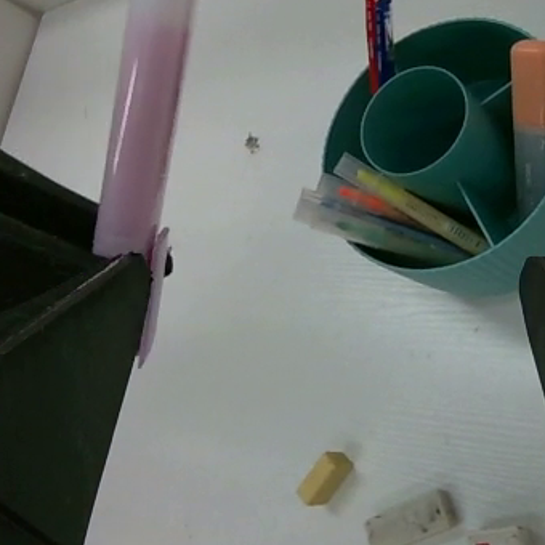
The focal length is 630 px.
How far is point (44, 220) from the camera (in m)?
0.18
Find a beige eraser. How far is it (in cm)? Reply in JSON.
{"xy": [331, 470], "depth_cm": 38.9}
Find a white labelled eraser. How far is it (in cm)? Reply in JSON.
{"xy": [427, 515], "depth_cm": 35.6}
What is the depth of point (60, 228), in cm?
18.0
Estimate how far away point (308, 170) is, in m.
0.51
